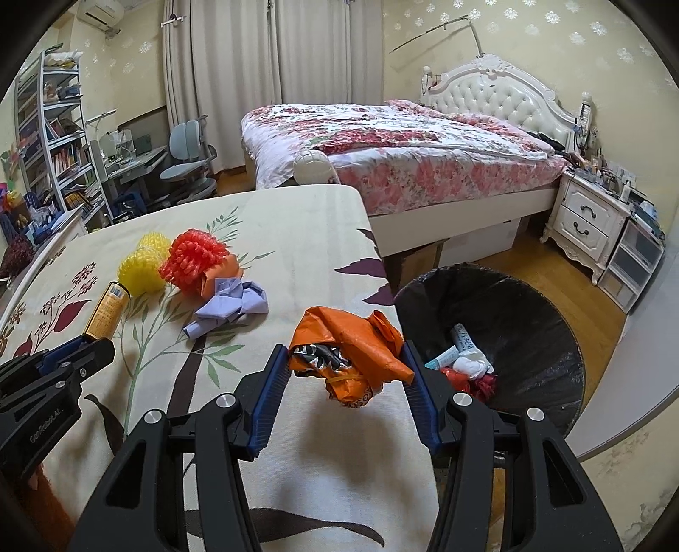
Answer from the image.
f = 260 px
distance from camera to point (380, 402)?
15.0cm
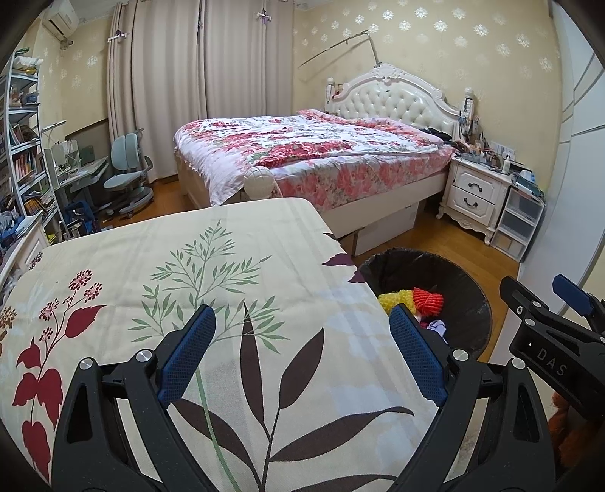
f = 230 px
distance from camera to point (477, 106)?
137.7cm
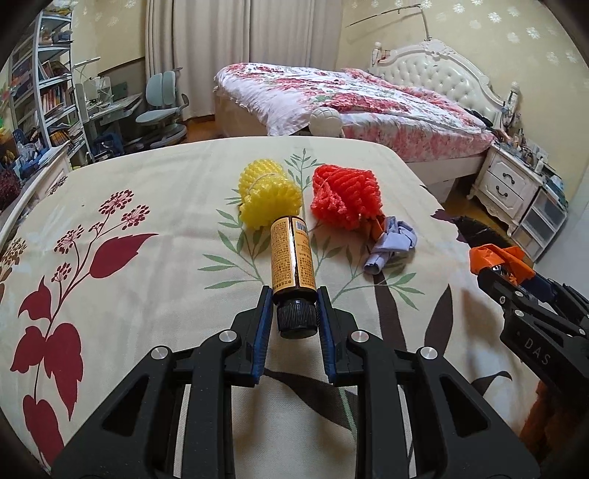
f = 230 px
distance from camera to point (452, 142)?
92.9cm
